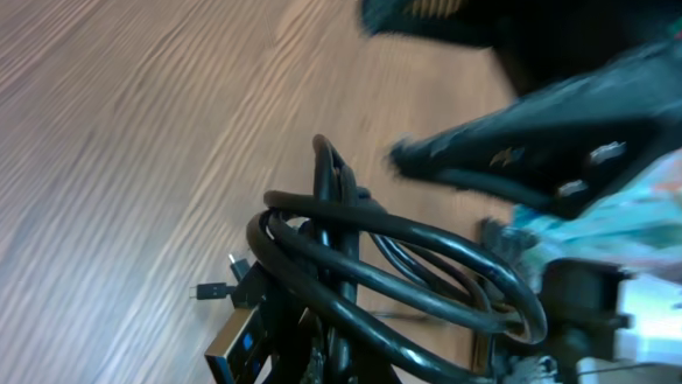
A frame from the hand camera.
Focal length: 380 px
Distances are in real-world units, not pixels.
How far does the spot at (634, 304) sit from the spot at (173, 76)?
About 529 mm
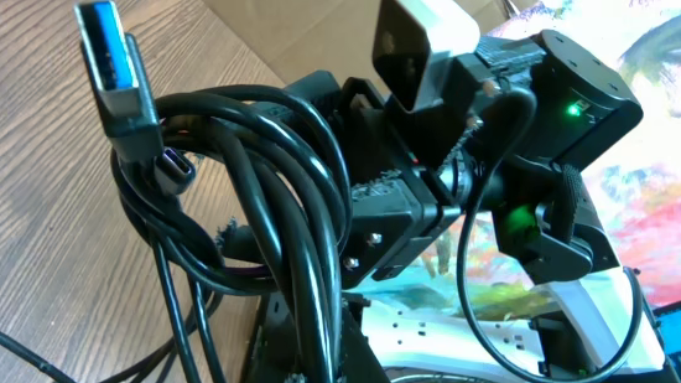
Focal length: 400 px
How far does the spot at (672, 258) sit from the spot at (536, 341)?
About 1096 mm
